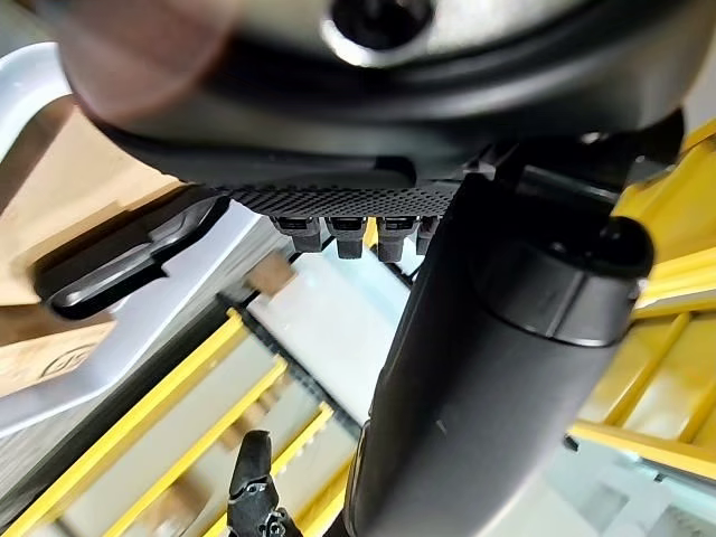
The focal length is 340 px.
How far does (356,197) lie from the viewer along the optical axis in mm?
82

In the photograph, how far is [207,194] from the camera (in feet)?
1.746

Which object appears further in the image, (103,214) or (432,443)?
(103,214)

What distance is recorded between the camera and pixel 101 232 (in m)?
0.453

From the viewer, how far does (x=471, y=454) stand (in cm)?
6.5

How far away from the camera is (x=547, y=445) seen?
62mm

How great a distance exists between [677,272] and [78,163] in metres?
0.667

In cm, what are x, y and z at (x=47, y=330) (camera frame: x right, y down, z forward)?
(-45.7, 6.6, 47.1)

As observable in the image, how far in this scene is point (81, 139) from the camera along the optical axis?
0.357 m

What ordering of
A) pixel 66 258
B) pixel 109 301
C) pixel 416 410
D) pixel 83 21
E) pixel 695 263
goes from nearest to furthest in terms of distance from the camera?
pixel 83 21 → pixel 416 410 → pixel 695 263 → pixel 66 258 → pixel 109 301

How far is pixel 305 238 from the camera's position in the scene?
0.500ft

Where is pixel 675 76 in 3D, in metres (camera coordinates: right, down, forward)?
(0.035, -0.024, 0.038)

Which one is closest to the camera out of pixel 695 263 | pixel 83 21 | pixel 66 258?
pixel 83 21

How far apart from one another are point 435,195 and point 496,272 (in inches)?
1.26

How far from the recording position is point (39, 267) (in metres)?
0.427

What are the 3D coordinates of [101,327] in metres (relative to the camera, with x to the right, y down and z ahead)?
(-0.441, 0.070, 0.547)

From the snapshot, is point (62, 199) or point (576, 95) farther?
point (62, 199)

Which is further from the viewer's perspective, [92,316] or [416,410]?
[92,316]

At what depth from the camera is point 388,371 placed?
0.074m

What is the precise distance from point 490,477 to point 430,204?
0.204 feet

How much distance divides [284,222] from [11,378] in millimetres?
608

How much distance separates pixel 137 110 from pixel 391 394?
2.60 inches

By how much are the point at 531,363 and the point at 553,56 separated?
4.1 cm
